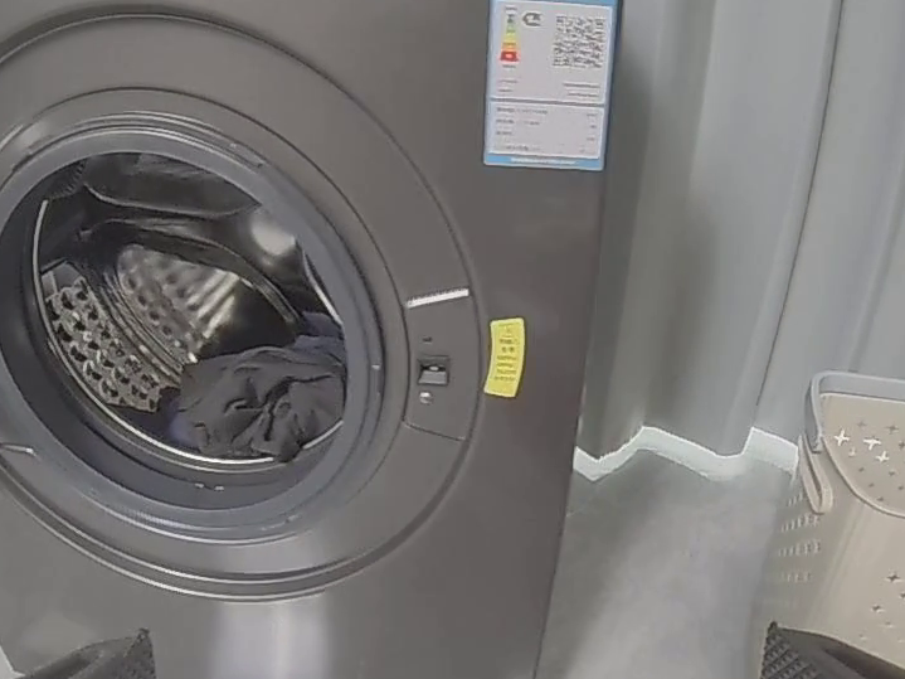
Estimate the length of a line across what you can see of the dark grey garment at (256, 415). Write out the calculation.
Real size: about 9.1 cm
Edge pixels: (256, 348), (256, 455)
Size in the image = 455 - 348 = 107 px
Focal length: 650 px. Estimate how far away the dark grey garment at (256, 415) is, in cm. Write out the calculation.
Depth = focal length * real size / size in the image = 650 * 9.1 / 107 = 55.3 cm
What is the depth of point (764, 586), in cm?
72.8
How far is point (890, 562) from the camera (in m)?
0.478
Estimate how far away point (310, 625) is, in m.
0.530
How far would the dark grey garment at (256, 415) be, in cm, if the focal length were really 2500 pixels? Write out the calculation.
Depth = focal length * real size / size in the image = 2500 * 9.1 / 107 = 212.6 cm
